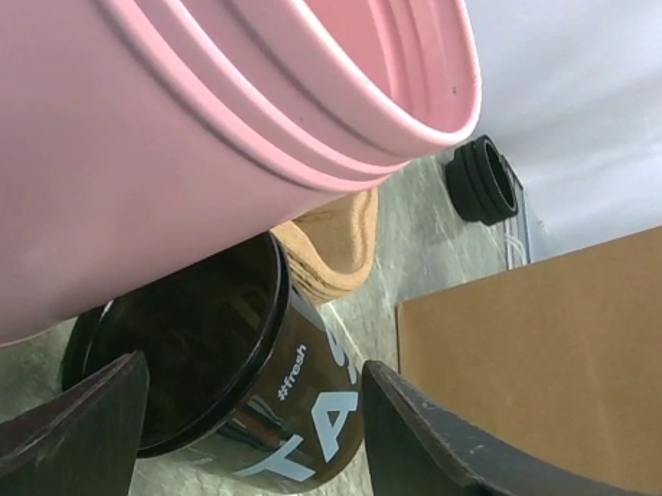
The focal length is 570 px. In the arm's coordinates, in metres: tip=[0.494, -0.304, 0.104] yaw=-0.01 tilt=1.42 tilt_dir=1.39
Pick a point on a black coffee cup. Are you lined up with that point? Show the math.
Black coffee cup: at (253, 384)
Spot straight below the gripper: (223, 381)
Error right in the image ≈ 0.008 m
Error up in the image ≈ 0.001 m
Image right, in the arm's axes = (cos(yaw), sin(yaw)) = (cos(-0.01), sin(-0.01)) = (1.000, -0.010)
Image up, in the arm's axes = (-sin(yaw), cos(yaw)) = (0.010, 1.000)
Move = error right × image right + error up × image up = 0.008 × (1.000, -0.010) + 0.001 × (0.010, 1.000) = (0.008, 0.001) m
Goal = tip + move = (0.494, -0.304) + (0.008, 0.001) = (0.502, -0.303) m
Length of the move = √(0.008² + 0.001²) = 0.008 m
Lined up (within 0.02 m)? 0.008 < 0.02, so yes
